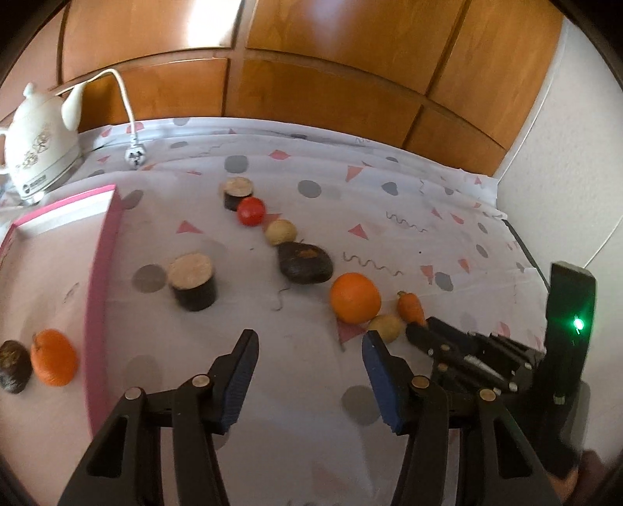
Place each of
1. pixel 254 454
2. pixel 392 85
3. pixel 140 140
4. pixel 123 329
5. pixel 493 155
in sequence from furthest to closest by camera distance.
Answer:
pixel 493 155 → pixel 392 85 → pixel 140 140 → pixel 123 329 → pixel 254 454

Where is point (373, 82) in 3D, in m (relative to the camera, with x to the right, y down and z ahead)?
(0.123, -0.361, 0.341)

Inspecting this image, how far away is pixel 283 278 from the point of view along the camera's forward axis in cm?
20.0

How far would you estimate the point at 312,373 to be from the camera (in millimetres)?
154

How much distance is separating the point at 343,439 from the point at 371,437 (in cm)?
2.1

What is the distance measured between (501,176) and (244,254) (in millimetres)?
804

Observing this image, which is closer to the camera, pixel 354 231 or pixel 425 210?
pixel 354 231

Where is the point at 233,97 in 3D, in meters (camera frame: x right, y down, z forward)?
(-0.136, -0.308, 0.327)

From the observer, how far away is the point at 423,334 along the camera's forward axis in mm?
171

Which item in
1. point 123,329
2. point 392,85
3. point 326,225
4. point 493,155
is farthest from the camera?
point 493,155

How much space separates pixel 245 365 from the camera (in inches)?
3.57

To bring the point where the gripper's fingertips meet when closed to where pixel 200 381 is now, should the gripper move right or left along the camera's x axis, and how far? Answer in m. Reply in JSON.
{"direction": "left", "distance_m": 0.038}

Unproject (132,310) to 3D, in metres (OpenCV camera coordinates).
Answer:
(-0.132, 0.030, 0.142)

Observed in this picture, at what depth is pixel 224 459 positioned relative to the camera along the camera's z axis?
10.2cm

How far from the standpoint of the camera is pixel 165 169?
0.239 meters

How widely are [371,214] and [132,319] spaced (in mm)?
287

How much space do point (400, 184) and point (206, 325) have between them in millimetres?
344

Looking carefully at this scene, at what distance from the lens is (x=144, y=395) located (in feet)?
0.203

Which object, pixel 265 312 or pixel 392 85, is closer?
pixel 265 312

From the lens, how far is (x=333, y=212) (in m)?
0.280

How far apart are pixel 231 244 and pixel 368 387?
0.165 metres

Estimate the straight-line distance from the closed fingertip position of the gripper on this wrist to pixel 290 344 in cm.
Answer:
4.0

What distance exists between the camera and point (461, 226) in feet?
1.192

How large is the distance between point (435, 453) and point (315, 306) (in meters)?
0.152

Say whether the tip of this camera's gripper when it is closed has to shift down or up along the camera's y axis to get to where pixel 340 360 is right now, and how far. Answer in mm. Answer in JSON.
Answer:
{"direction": "down", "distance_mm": 31}

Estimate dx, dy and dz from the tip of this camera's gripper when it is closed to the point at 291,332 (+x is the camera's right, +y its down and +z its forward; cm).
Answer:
(-1.3, 1.1, 4.0)

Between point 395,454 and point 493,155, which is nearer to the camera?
point 395,454
